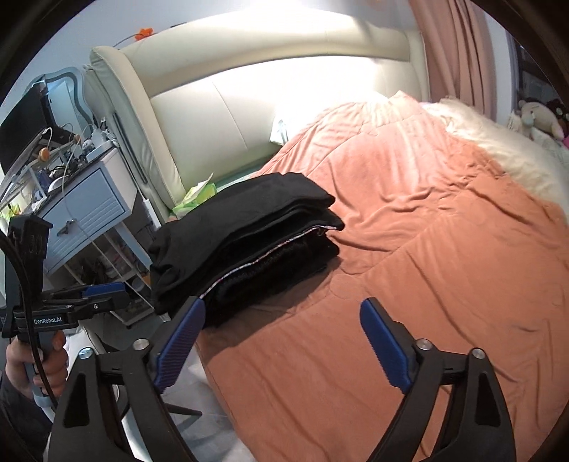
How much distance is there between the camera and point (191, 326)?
0.095 meters

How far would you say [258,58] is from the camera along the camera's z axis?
26.15 inches

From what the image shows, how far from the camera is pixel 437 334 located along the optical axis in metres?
0.237

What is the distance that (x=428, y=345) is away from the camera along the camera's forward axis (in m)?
0.068

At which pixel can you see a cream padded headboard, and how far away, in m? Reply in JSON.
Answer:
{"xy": [221, 99], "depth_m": 0.676}

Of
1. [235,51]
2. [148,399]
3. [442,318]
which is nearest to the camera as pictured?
[148,399]

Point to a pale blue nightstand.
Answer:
[85,210]

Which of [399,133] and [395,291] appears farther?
[399,133]

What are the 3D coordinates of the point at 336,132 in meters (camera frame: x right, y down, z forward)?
(0.172, -0.331, 0.614)

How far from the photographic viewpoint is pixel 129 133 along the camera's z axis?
57.1cm

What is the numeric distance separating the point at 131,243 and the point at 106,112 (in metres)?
0.488

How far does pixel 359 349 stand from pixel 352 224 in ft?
0.919

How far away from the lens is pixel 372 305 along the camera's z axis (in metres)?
0.098

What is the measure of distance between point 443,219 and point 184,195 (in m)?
0.828

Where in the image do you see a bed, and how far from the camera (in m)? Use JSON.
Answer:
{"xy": [444, 248], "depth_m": 0.354}

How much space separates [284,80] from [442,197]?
731mm

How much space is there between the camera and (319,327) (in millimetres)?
295

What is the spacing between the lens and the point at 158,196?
738 mm

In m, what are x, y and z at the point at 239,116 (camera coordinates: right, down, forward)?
(-0.148, -0.458, 0.731)

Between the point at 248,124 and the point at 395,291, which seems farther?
the point at 248,124
